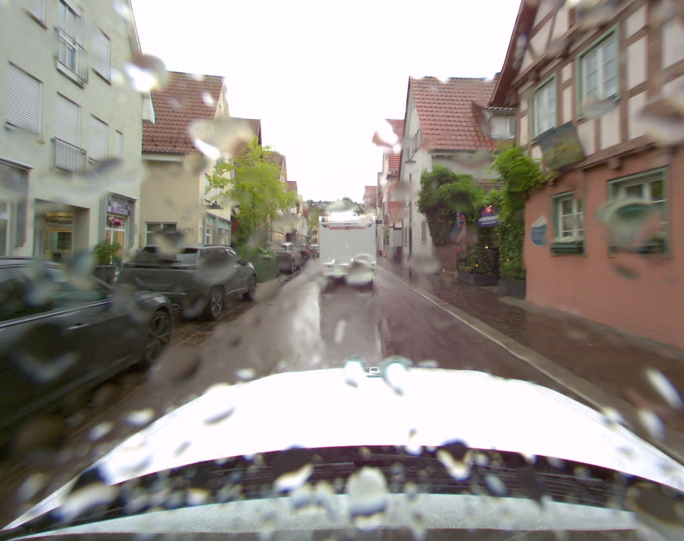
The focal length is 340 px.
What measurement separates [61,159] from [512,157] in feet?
37.8

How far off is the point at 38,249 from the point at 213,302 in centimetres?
474

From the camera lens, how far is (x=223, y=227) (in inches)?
900

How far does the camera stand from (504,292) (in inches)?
366

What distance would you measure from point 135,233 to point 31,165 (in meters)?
5.10

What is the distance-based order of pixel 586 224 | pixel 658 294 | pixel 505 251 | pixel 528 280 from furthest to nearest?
pixel 505 251
pixel 528 280
pixel 586 224
pixel 658 294

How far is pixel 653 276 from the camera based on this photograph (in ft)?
15.4

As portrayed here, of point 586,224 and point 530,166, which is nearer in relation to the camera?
point 586,224

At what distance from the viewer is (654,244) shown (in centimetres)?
454

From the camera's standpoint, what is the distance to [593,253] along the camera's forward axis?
5.84 m

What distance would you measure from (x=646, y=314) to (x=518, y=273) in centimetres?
392

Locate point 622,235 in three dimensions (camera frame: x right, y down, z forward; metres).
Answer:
(4.60, -0.56, 5.11)

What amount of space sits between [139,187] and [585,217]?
48.2ft

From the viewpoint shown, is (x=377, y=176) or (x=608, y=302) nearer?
(x=608, y=302)

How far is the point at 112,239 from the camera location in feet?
40.1

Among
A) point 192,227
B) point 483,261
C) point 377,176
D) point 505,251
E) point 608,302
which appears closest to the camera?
point 608,302

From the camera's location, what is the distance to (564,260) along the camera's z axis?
6681 millimetres

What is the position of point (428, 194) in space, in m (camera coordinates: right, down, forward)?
(3.55, -3.03, 13.21)

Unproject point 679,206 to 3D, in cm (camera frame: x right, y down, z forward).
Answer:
(467, -87, 421)

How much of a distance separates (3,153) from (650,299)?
40.6 feet

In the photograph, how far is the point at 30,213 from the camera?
8.33m

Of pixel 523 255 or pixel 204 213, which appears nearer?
pixel 523 255

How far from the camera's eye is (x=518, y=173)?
7.51 meters
